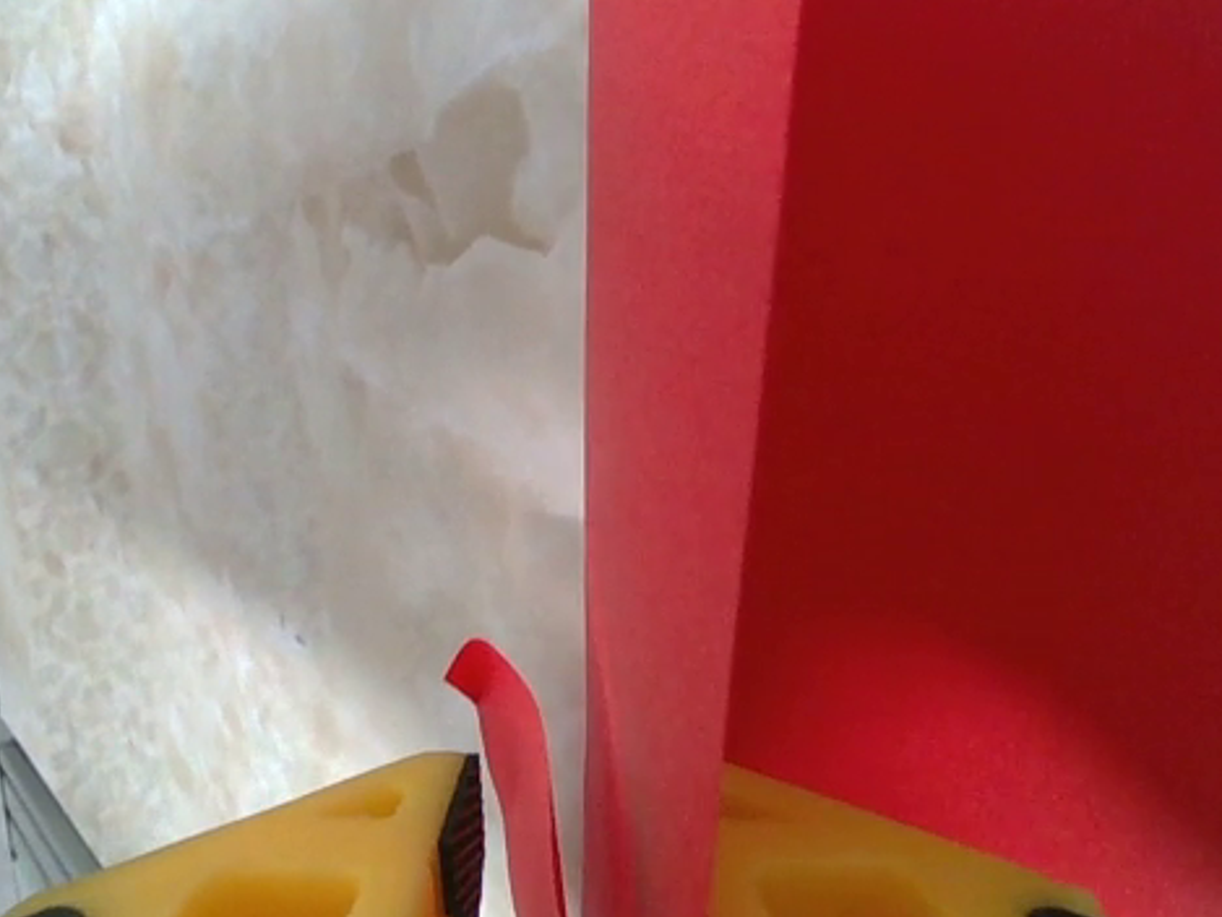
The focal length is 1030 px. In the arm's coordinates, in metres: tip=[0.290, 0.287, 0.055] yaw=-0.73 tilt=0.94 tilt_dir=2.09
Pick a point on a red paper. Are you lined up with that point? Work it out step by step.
Red paper: at (1064, 623)
Going straight down, the gripper lands at: (819, 686)
Gap right in the picture ≈ 0.023 m
Gap up in the picture ≈ 0.014 m
Picture right, in the arm's axes = (cos(yaw), sin(yaw)) = (cos(-0.73), sin(-0.73)) = (0.745, -0.667)
Picture up, in the arm's axes = (-sin(yaw), cos(yaw)) = (0.667, 0.745)
Move = gap right × picture right + gap up × picture up = 0.023 × (0.745, -0.667) + 0.014 × (0.667, 0.745) = (0.026, -0.005) m
Goal = tip + move = (0.290, 0.287) + (0.026, -0.005) = (0.316, 0.282) m
Length of the move = √(0.026² + (-0.005)²) = 0.026 m
Lined up (within 0.02 m)? 0.026 ≥ 0.02, so no
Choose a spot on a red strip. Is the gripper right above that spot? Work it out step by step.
Red strip: at (509, 715)
Going straight down, the gripper lands at: (819, 686)
Gap right in the picture ≈ -0.067 m
Gap up in the picture ≈ -0.032 m
Picture right, in the arm's axes = (cos(yaw), sin(yaw)) = (cos(-0.73), sin(-0.73)) = (0.745, -0.667)
Picture up, in the arm's axes = (-sin(yaw), cos(yaw)) = (0.667, 0.745)
Move = gap right × picture right + gap up × picture up = -0.067 × (0.745, -0.667) + (-0.032) × (0.667, 0.745) = (-0.071, 0.021) m
Goal = tip + move = (0.290, 0.287) + (-0.071, 0.021) = (0.219, 0.308) m
Length of the move = √((-0.071)² + 0.021²) = 0.074 m
Lined up (within 0.02 m)? 0.074 ≥ 0.02, so no
